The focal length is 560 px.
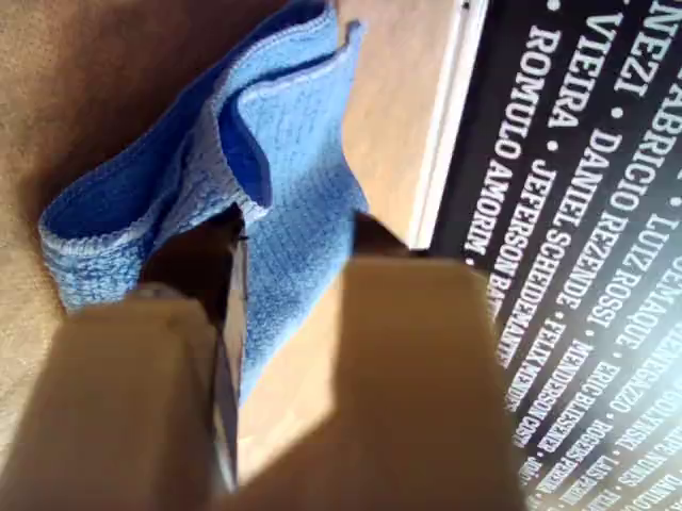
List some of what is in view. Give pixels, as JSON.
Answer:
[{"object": "cloth", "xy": [277, 139]}]

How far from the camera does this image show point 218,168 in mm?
125
